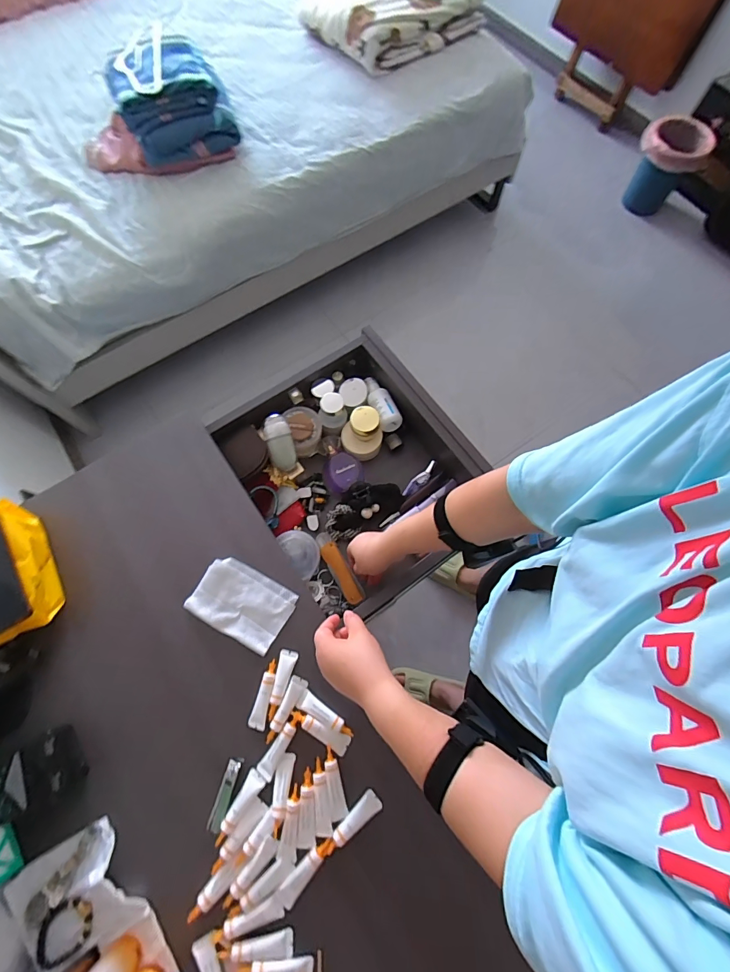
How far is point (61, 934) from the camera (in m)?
0.45
